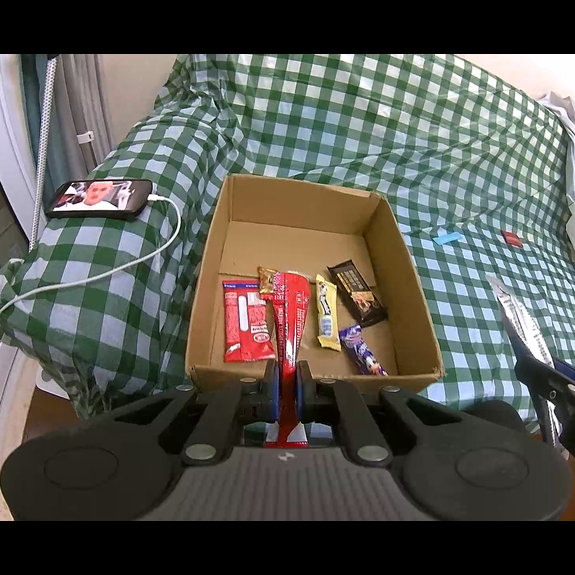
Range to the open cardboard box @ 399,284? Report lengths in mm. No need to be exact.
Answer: ~404 mm
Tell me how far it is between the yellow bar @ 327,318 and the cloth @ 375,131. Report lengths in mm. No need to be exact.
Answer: ~514 mm
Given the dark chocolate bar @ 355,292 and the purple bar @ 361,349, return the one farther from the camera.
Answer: The dark chocolate bar
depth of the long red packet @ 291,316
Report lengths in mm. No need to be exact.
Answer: ~145 mm
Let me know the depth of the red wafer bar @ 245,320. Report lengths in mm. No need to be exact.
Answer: ~387 mm
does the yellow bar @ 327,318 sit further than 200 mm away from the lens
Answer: Yes
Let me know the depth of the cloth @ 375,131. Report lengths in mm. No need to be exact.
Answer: ~625 mm
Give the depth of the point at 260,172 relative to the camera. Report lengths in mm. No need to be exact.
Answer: ~668 mm
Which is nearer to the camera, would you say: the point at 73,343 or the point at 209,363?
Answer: The point at 73,343
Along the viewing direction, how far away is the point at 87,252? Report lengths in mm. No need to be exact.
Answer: ~278 mm
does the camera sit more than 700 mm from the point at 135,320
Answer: No
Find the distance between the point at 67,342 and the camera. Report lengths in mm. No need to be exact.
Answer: ~222 mm
